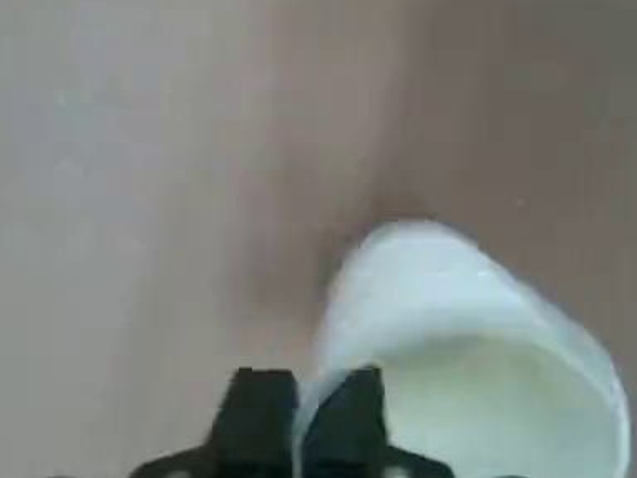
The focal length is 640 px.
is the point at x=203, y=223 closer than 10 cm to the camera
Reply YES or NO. NO.
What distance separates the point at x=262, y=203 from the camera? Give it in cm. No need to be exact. That's 21 cm.
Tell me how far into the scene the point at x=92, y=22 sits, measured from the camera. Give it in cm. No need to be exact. Approximately 19 cm.
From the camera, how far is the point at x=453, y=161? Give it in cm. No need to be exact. Approximately 21 cm.
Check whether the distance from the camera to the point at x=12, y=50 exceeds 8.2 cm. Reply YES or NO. YES.
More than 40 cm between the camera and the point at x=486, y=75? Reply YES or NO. NO.
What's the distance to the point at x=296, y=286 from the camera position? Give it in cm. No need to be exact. Roughly 22 cm from the viewpoint.
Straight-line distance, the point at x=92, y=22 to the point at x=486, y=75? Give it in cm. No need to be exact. Best guess: 12 cm.
